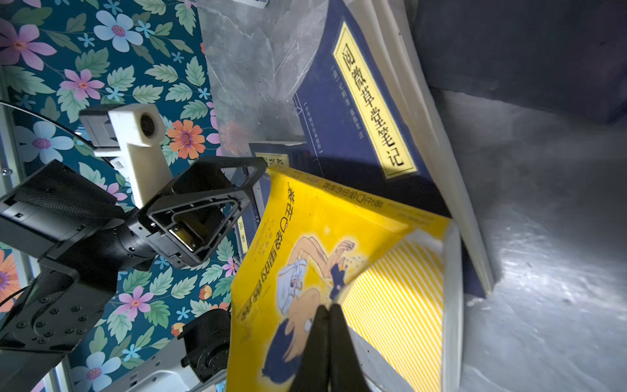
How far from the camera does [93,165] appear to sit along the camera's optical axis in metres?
0.52

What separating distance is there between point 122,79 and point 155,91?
0.07 metres

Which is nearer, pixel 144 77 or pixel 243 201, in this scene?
pixel 243 201

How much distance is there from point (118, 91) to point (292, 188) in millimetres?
620

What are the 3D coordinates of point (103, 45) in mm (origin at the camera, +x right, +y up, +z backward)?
(-527, 322, -523)

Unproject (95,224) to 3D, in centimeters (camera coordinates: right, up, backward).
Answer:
(-22.6, -3.2, -21.7)

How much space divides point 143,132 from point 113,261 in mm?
148

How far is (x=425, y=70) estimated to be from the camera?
0.436 feet

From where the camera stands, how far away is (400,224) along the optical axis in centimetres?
11.9

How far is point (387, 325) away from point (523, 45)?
16.5 centimetres

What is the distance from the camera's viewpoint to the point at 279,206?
9.18 inches

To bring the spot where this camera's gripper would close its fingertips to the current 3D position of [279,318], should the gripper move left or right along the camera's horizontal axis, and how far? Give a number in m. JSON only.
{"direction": "left", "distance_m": 0.033}

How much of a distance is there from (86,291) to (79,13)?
2.087 feet

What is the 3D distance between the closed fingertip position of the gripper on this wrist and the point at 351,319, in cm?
11.2

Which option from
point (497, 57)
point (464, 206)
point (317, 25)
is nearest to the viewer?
point (497, 57)

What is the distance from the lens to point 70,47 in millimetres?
495

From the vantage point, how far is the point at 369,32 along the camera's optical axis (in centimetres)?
13.5

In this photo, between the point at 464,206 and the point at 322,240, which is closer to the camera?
the point at 464,206

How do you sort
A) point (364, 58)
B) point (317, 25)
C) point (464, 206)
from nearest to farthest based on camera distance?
point (464, 206)
point (364, 58)
point (317, 25)

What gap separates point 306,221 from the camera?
18.7cm

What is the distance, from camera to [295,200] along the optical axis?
21.0 centimetres

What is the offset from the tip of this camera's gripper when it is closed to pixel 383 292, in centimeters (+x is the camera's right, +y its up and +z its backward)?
(4.0, -1.4, -5.4)

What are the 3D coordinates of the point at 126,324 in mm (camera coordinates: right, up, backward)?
(-506, -320, -564)

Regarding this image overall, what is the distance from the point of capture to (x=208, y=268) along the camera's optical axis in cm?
66.8

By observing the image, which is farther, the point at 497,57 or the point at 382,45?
the point at 382,45

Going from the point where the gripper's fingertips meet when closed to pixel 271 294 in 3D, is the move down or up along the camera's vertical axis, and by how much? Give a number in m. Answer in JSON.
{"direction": "down", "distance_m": 0.030}

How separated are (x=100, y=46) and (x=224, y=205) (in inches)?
24.51
